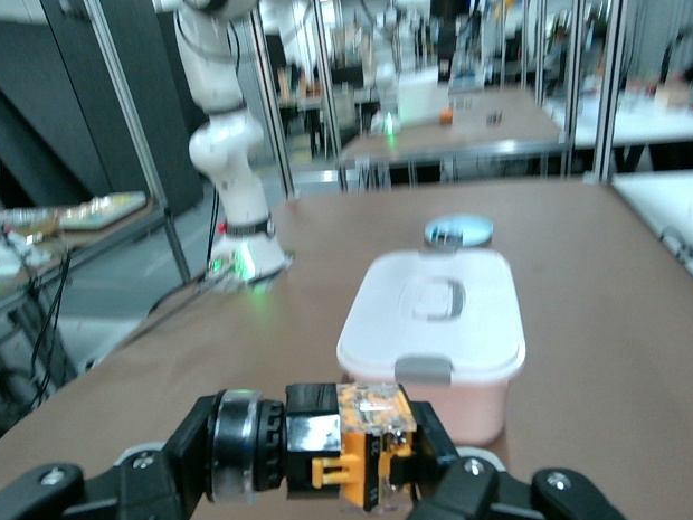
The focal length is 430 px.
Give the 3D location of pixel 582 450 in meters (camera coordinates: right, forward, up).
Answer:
(0.305, 0.551, -0.245)

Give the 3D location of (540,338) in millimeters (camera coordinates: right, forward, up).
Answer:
(344, 763, -139)

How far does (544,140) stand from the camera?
207.0cm

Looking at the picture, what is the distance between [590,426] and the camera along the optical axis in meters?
0.581

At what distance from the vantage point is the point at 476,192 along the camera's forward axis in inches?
59.39

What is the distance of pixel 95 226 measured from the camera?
1.748 m

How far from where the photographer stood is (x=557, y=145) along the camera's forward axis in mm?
2048

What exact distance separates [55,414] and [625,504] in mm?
880

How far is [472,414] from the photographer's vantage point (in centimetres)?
54.7

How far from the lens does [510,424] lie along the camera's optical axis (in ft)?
1.981

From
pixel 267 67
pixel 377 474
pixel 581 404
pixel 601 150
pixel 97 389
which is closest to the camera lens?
pixel 377 474

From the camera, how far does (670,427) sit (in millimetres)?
561

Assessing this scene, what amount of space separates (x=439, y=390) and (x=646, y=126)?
7.294 feet

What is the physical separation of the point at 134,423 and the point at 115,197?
1672mm

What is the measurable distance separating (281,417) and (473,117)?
304.3cm

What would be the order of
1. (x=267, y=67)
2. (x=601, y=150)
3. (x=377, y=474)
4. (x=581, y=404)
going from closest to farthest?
(x=377, y=474) → (x=581, y=404) → (x=601, y=150) → (x=267, y=67)

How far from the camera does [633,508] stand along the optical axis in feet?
1.565

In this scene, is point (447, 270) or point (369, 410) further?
point (447, 270)

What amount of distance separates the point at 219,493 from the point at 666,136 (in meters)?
2.433

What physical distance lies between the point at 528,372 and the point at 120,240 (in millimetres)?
1614

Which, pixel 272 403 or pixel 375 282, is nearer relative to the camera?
pixel 272 403

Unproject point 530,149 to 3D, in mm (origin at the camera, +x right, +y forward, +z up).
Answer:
(894, 2093, 538)

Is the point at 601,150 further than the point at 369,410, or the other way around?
the point at 601,150
